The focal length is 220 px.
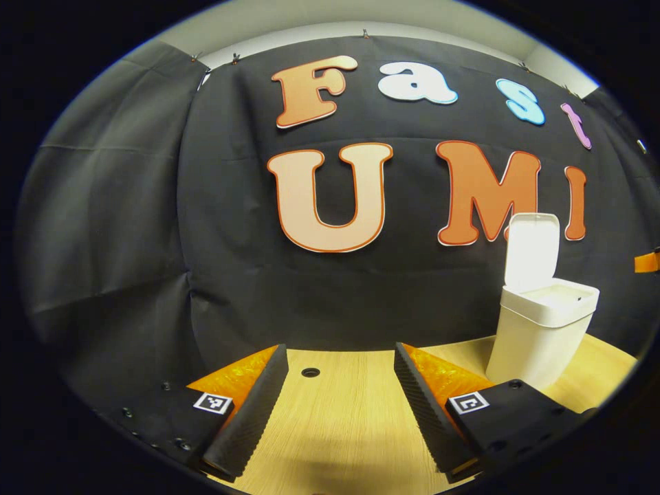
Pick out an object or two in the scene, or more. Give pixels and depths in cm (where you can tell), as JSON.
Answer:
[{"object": "white desktop bin", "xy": [542, 344]}, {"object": "light wooden table", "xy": [342, 412], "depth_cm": 35.6}]

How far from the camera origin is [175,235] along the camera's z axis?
0.446m

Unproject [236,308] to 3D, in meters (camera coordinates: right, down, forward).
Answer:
(-0.262, 0.188, 0.548)

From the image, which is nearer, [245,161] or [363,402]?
[363,402]

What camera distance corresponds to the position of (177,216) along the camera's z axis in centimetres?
45.3

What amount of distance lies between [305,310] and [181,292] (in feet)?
1.144

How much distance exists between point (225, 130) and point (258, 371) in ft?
2.253

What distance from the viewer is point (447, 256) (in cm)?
52.5

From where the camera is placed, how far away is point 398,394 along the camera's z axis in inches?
15.47

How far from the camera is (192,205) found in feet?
1.564

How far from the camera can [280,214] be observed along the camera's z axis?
0.572 metres

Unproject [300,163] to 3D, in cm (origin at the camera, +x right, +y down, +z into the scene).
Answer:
(-8.2, -25.4, 54.2)

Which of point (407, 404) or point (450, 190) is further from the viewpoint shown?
point (450, 190)

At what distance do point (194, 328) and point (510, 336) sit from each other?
2.454 feet

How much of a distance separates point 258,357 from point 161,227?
18.58 inches

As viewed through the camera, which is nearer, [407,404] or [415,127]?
[407,404]

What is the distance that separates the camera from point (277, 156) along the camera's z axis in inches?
21.64

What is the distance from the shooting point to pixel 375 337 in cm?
59.2
